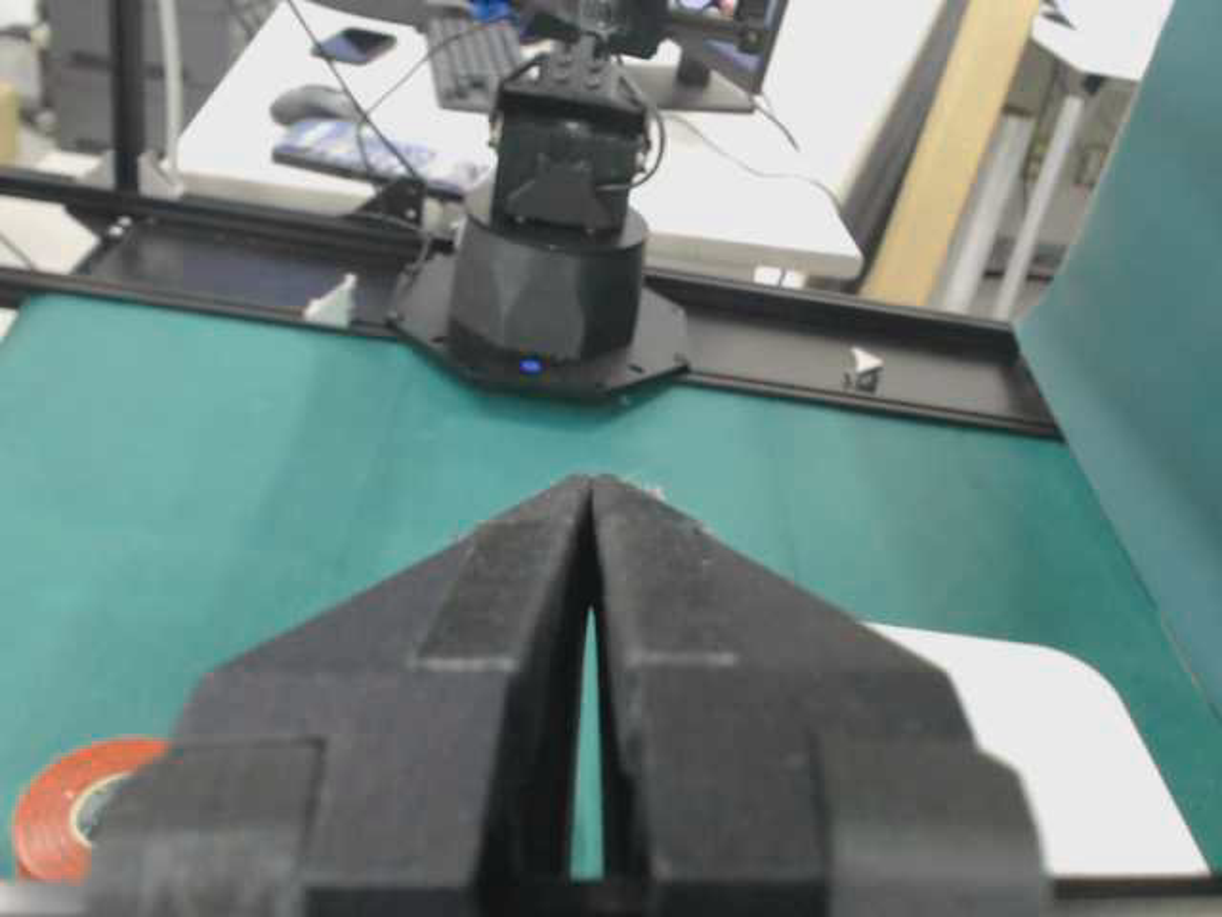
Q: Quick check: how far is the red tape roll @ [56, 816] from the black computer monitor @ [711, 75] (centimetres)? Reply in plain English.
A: 143.8cm or so.
